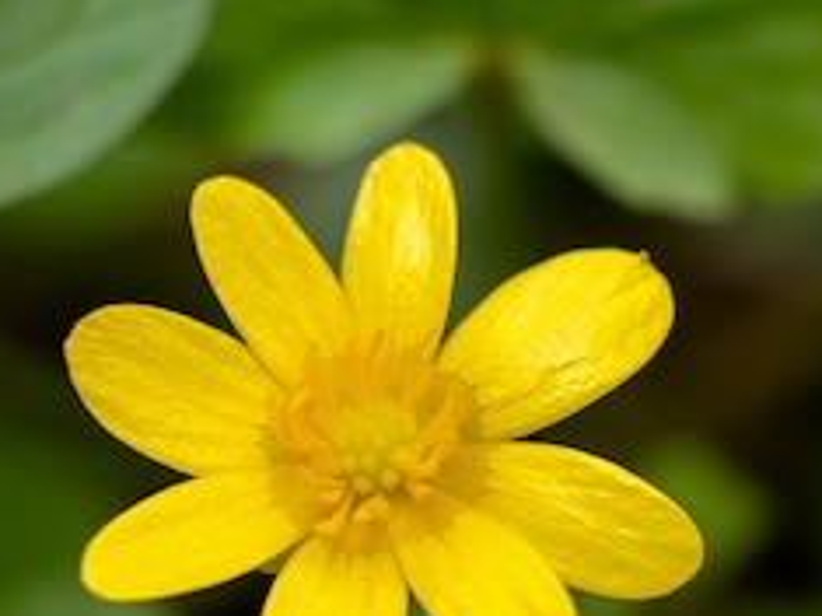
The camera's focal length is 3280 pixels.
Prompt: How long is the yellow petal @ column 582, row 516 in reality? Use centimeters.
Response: about 1.0cm

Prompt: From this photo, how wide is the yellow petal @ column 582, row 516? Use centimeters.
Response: about 0.5cm

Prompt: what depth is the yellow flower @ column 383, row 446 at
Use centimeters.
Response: about 13.0cm

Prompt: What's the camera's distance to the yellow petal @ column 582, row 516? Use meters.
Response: about 0.128m

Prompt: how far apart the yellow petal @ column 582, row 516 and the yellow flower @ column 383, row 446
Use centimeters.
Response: about 0.8cm

